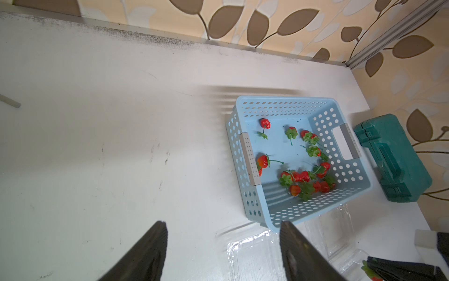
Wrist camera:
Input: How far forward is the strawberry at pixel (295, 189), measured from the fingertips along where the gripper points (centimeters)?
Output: 19.8 cm.
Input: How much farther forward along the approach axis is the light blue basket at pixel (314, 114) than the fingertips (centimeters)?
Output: 35.4 cm.
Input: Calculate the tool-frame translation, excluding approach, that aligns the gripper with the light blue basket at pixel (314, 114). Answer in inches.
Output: 9.9 in right, 2.0 in down.
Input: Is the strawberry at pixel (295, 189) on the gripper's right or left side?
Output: Right.
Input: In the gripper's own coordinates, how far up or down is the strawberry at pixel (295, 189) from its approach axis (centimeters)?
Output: 16.0 cm down.
